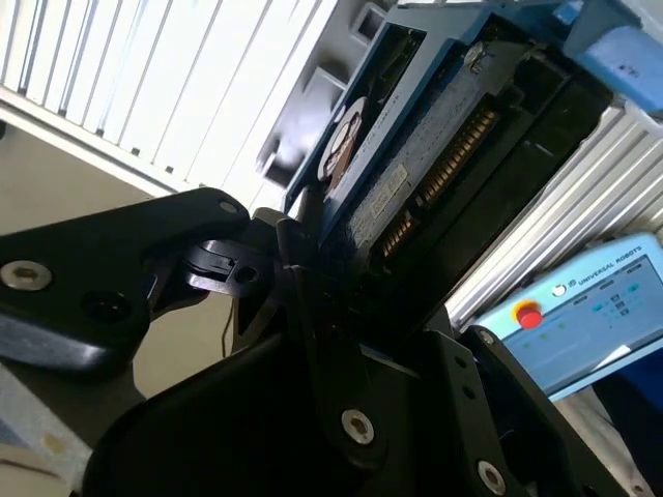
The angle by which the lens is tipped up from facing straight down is 31°.
